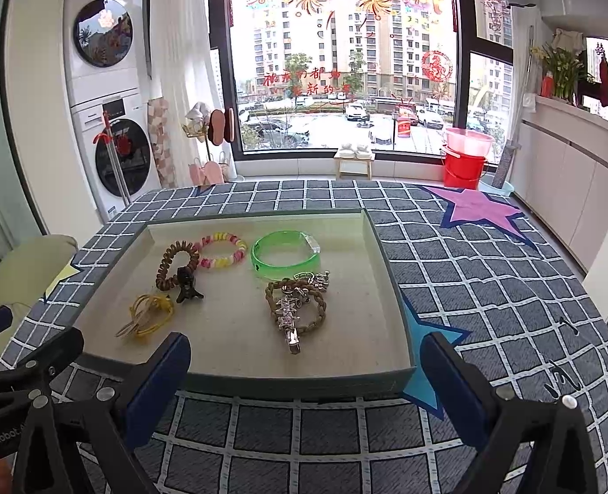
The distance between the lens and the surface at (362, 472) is 4.7 inches.
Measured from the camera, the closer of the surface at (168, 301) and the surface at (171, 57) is the surface at (168, 301).
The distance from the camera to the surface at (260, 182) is 19.0 inches.
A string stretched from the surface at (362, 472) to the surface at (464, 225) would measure 13.2 inches.
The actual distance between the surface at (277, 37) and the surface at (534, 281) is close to 81.5 inches.
